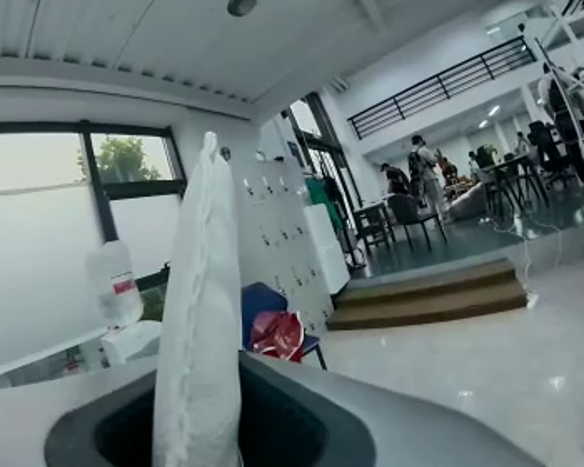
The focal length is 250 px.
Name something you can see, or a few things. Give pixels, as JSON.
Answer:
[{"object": "cushion", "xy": [192, 344]}]

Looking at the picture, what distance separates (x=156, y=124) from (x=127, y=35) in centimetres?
98.1

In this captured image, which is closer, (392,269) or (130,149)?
(130,149)

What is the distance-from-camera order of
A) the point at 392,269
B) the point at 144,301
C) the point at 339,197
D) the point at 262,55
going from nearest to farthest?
the point at 144,301
the point at 262,55
the point at 392,269
the point at 339,197

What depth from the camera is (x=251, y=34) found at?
6.182 ft

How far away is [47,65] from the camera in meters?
1.024

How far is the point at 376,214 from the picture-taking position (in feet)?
14.097

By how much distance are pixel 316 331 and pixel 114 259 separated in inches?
74.69

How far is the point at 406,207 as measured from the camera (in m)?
3.189

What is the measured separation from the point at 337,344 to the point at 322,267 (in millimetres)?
814

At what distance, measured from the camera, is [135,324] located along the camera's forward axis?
46.07 inches

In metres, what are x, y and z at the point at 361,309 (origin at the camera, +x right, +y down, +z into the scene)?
(0.719, 0.761, 2.589)

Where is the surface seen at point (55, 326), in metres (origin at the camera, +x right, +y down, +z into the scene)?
(-1.537, 0.671, 1.158)

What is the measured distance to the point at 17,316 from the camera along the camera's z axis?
0.953 meters

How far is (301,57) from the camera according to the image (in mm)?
2545

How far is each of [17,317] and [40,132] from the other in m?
1.447

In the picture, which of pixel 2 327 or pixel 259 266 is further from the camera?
pixel 259 266

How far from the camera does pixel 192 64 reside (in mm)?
1937
